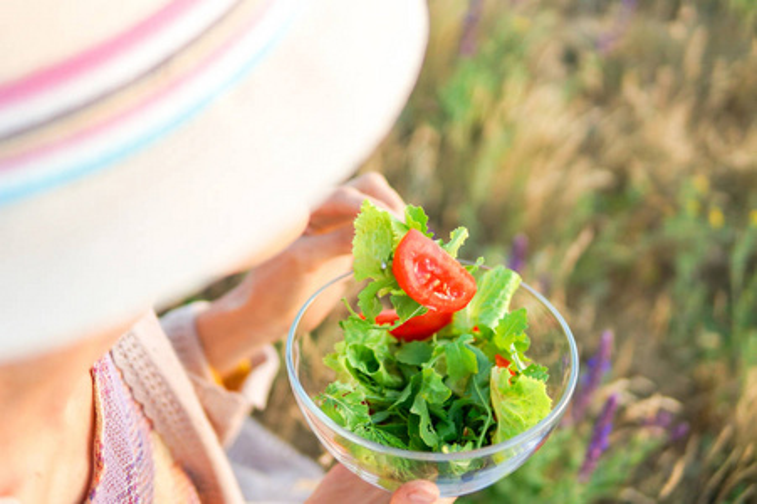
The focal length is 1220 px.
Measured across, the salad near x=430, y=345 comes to 119 millimeters.
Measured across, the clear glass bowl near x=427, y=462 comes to 143 millimeters.
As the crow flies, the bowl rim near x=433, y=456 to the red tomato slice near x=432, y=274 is 94 millimeters.
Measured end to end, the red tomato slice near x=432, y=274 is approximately 47 millimeters.
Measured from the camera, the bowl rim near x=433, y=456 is 610 millimeters away.
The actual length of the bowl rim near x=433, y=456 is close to 145 millimeters.
